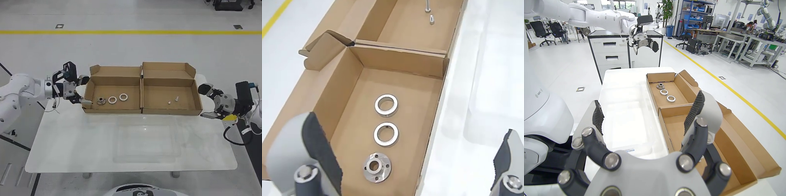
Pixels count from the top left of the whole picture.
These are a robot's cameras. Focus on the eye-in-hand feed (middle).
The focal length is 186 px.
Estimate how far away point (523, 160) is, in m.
0.099
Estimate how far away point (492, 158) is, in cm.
33.8
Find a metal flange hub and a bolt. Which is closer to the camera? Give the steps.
Metal flange hub: pixel (377, 168), depth: about 35.9 cm
Bolt: pixel (428, 6), depth: about 50.3 cm
Compare the depths: 35.9 < 50.3
Closer: metal flange hub
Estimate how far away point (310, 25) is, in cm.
163.5
